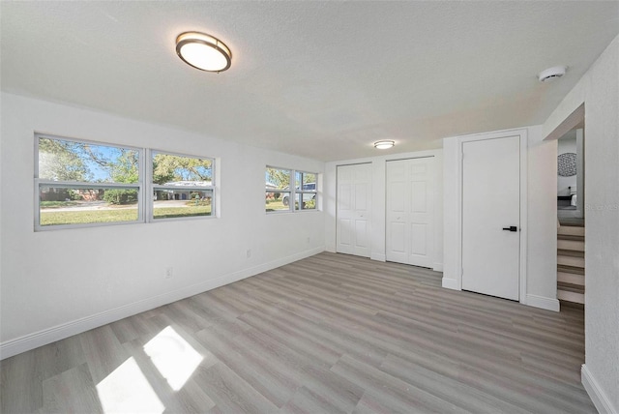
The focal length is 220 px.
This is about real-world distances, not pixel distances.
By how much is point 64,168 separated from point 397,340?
379 centimetres

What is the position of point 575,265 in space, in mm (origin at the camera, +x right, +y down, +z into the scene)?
(3573, 785, 2996)

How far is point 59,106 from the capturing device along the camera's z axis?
7.19 feet

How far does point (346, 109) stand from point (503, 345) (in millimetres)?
2720

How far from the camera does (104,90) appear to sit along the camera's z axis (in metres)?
1.93

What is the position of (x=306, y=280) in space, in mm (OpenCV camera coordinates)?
(-57, 1240, 3744)

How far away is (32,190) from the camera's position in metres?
2.08

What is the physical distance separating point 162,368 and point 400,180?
4.66 metres

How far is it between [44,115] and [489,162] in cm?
515

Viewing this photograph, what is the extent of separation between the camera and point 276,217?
4.52 m

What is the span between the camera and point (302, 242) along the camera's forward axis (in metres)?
5.17

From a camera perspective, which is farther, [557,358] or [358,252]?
[358,252]

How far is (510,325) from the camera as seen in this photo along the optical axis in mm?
2412

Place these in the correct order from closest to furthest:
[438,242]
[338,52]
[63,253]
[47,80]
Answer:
[338,52]
[47,80]
[63,253]
[438,242]

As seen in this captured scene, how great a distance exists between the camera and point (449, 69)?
1.60 metres

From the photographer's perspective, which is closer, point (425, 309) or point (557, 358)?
point (557, 358)

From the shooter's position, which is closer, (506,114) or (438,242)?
(506,114)

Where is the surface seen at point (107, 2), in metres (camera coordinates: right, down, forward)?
(-0.97, -0.98, 1.07)

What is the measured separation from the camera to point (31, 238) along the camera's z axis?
2.07 m

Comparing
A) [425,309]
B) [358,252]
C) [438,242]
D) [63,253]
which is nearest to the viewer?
[63,253]

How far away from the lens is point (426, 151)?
14.3ft

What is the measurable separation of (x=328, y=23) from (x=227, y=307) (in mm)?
2997

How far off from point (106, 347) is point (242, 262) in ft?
6.47
